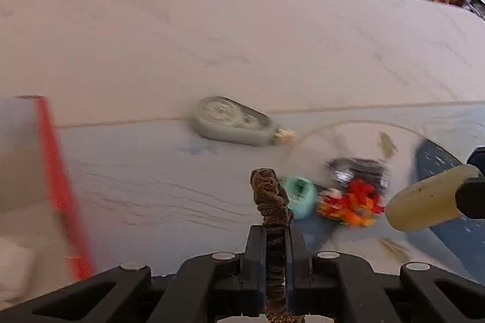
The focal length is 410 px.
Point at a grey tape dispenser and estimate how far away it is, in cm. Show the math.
Position in the image: (232, 129)
Edges: (193, 109), (281, 141)
Size in pixels = sqrt((281 - 193)^2 + (141 - 109)^2) = 94 px
Physical size ≈ 8.8 cm
Depth = focal length * physical size / size in pixels = 410 * 8.8 / 94 = 38.4 cm
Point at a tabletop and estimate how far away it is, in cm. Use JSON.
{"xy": [223, 35], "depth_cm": 49.9}
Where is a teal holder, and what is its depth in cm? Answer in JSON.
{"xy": [299, 197], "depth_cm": 33.0}
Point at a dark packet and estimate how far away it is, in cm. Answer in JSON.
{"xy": [358, 170], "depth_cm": 34.9}
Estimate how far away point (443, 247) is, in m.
0.34
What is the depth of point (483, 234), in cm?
35.8
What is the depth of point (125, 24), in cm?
48.3
